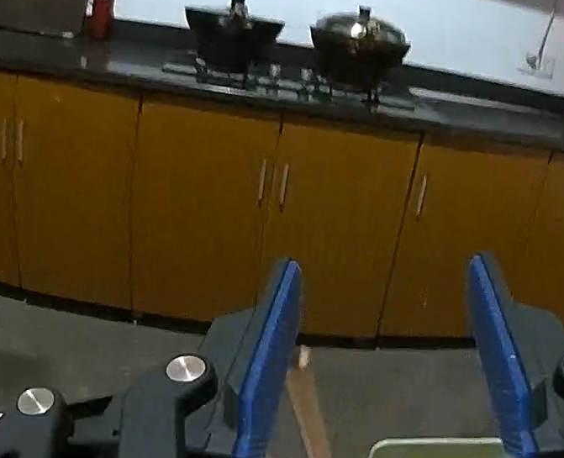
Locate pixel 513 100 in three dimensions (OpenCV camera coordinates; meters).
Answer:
(0.909, -0.495, 1.853)

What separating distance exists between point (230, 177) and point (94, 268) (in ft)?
1.680

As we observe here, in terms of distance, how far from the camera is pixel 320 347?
1.596 meters

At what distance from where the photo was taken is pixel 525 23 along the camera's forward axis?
68.96 inches

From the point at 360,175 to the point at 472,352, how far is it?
0.752m

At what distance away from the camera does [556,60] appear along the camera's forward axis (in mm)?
1805

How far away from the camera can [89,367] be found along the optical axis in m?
1.349

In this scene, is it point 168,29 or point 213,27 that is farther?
point 168,29

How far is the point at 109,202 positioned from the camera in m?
1.400

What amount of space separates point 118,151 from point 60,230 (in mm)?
314

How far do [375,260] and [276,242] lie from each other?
0.290 metres

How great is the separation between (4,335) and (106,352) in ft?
1.062

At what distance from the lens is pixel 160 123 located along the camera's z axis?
4.330 ft

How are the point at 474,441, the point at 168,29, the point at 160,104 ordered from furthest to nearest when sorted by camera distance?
the point at 168,29, the point at 160,104, the point at 474,441

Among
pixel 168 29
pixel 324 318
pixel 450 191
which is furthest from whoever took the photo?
pixel 168 29

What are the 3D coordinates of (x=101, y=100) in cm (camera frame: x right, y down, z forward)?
(-48.9, -31.8, 129.3)

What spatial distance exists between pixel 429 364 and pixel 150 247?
0.914 metres

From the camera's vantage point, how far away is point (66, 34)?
1.690 metres

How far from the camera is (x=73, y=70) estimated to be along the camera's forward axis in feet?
4.138

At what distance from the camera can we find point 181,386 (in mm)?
86

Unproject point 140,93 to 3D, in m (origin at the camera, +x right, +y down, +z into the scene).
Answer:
(-0.378, -0.336, 1.292)

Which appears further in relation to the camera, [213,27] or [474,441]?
[213,27]

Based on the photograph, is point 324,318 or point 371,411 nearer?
point 371,411
